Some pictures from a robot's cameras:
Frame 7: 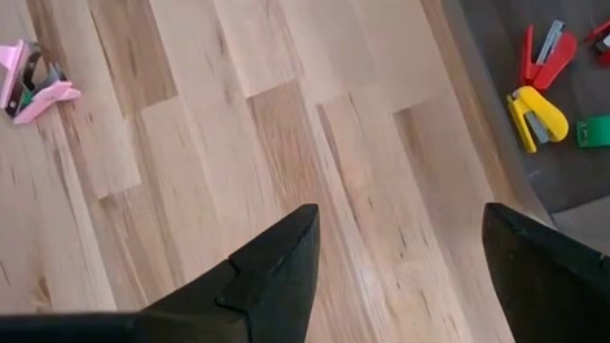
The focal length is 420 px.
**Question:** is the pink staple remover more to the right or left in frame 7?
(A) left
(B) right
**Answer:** A

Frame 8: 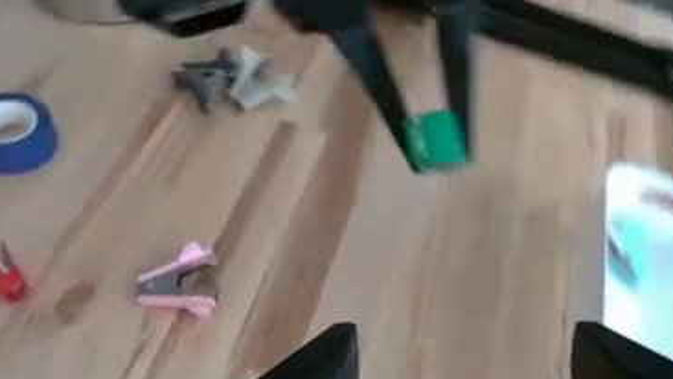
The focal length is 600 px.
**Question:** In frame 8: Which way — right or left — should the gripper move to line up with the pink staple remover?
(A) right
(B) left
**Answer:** B

